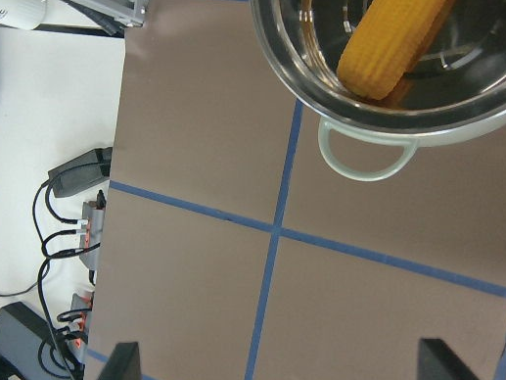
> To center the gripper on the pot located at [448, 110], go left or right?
right
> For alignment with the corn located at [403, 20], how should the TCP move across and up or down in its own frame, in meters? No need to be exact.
0.11 m to the right and 0.17 m up
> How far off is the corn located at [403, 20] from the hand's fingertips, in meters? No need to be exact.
0.29 m
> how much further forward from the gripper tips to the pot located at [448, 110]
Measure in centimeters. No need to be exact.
15 cm
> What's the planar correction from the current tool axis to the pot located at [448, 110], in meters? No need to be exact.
0.13 m to the right and 0.09 m up
